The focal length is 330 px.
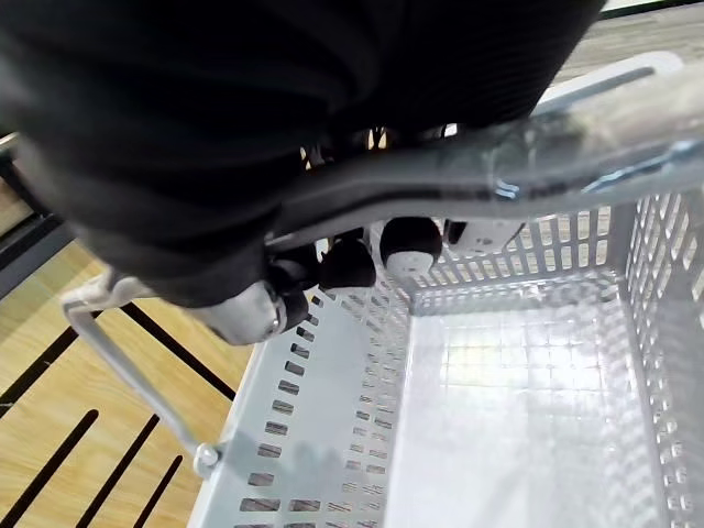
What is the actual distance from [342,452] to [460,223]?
253 mm

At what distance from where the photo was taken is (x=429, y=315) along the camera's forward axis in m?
0.38

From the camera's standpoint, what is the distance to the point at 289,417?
0.24m

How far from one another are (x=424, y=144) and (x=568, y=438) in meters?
0.32

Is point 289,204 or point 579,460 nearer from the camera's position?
point 289,204

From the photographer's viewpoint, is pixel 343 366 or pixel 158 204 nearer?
pixel 158 204

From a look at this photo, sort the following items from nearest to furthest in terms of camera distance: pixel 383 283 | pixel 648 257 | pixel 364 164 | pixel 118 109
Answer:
1. pixel 118 109
2. pixel 364 164
3. pixel 648 257
4. pixel 383 283

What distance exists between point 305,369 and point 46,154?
23.5cm

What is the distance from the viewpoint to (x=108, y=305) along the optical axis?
0.11 m

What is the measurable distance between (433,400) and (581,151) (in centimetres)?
32.5

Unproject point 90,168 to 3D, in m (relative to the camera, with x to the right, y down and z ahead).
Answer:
(-0.036, -0.016, 0.047)

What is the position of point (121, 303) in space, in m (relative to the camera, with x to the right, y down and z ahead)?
(-0.073, 0.009, 0.110)

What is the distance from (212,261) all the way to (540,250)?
0.32 meters

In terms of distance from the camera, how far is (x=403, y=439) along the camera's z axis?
0.34m

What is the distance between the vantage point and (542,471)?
0.906 ft

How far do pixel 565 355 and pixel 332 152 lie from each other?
0.32 metres

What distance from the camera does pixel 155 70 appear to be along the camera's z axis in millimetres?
40

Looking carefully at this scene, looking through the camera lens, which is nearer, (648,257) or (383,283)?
(648,257)

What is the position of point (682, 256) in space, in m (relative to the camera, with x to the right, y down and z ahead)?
(0.190, -0.011, 0.183)

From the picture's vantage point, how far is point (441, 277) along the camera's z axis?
1.224 feet

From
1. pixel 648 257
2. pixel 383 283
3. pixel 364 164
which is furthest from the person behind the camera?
pixel 383 283

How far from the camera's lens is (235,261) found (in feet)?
0.23

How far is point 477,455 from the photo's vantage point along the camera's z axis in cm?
30.0
